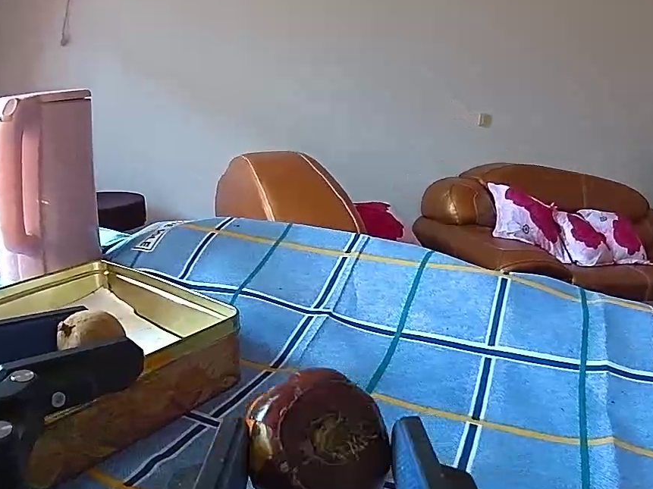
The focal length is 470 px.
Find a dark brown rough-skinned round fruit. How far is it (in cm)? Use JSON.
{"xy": [318, 435], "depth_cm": 11.2}
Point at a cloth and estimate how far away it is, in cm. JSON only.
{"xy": [596, 415], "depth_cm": 28.3}
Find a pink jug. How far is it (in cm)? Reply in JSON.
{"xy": [44, 130], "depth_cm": 40.3}
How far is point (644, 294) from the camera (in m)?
2.142
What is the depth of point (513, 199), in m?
2.303
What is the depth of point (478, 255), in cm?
211.6
